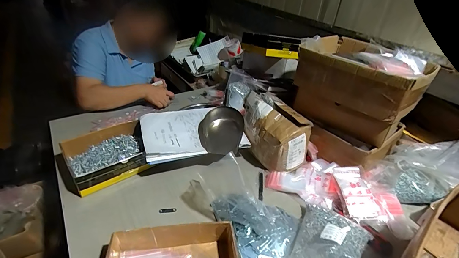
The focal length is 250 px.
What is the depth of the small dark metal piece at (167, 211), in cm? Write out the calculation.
Edges: (158, 211), (176, 210)
True span ≈ 4.7 cm
Apparent span = √((176 − 158)² + (211 − 210)²) = 18 px
Depth = focal length × true span ÷ apparent span = 250 × 4.7 ÷ 18 = 65.3 cm
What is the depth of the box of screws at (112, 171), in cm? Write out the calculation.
Edges: (55, 162), (141, 134)
True span ≈ 26.8 cm
Apparent span = √((141 − 55)² + (162 − 134)²) = 90 px
Depth = focal length × true span ÷ apparent span = 250 × 26.8 ÷ 90 = 74.4 cm
